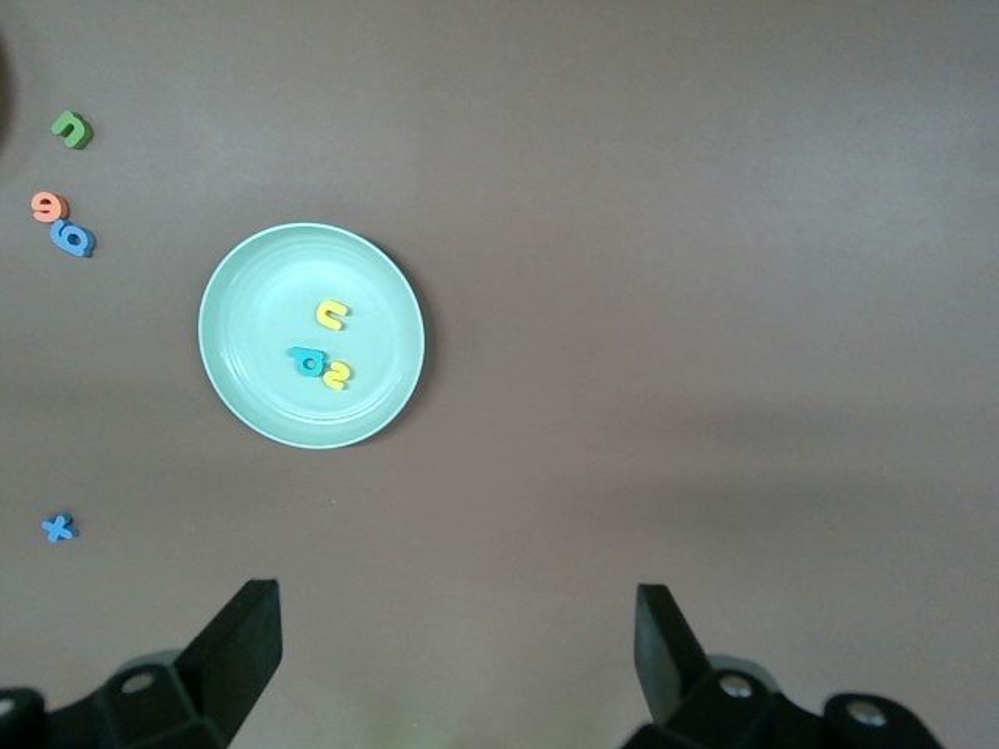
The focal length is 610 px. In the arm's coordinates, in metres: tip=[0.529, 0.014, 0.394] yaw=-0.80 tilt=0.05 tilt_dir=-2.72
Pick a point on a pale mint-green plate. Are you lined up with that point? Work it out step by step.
Pale mint-green plate: at (312, 334)
Going straight down, the gripper lands at: (495, 370)
Offset right in the picture ≈ -0.164 m
Offset up in the picture ≈ 0.035 m
Picture right, in the arm's axes = (cos(yaw), sin(yaw)) = (cos(-0.80), sin(-0.80)) = (0.697, -0.717)
Picture up, in the arm's axes = (-sin(yaw), cos(yaw)) = (0.717, 0.697)
Move = offset right * picture right + offset up * picture up = -0.164 * (0.697, -0.717) + 0.035 * (0.717, 0.697) = (-0.089, 0.142) m
Target = tip + move = (0.529, 0.014) + (-0.089, 0.142) = (0.440, 0.156) m
Length of the move = sqrt((-0.089)^2 + 0.142^2) = 0.168 m
Lined up (within 0.02 m)? 0.168 >= 0.02, so no
